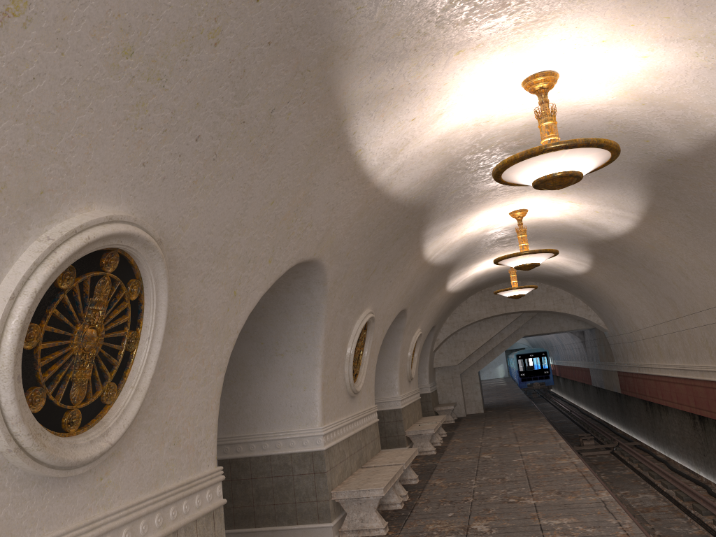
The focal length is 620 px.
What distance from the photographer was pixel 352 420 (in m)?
8.41

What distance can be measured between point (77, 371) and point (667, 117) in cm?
542

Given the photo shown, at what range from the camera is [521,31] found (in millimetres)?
4357

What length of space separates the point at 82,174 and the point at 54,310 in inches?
23.5

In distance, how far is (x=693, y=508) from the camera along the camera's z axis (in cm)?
1014

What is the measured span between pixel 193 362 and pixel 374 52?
229 centimetres

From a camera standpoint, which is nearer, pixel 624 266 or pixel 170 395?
pixel 170 395

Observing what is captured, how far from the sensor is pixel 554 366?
1536 inches

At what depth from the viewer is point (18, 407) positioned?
2.43m

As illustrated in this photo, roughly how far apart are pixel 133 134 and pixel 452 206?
5.93 m

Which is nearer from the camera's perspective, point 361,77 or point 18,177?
point 18,177

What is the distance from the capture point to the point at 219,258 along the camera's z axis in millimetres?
4026

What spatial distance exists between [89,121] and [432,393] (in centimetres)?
1750

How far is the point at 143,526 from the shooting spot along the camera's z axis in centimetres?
340

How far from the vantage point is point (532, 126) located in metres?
6.23

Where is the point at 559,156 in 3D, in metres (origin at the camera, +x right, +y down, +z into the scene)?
(1.53, -0.85, 4.70)

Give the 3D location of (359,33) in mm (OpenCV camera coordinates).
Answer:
(10, -1368, 3606)

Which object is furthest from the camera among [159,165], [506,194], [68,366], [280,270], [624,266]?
[624,266]

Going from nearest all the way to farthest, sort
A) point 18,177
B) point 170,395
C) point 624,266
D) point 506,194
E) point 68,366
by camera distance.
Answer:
point 18,177
point 68,366
point 170,395
point 506,194
point 624,266

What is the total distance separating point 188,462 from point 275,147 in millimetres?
2091

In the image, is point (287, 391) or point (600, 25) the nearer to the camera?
point (600, 25)

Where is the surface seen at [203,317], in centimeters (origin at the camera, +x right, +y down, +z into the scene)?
(-101, 32, 405)

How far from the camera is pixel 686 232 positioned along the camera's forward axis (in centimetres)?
844
